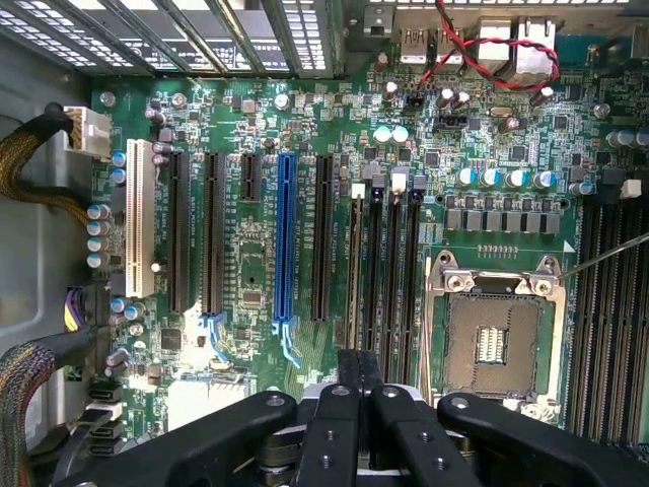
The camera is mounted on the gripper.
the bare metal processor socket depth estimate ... 219mm.
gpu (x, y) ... No gpu in view.
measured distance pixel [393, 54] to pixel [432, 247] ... 105mm.
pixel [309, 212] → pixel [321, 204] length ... 10mm.
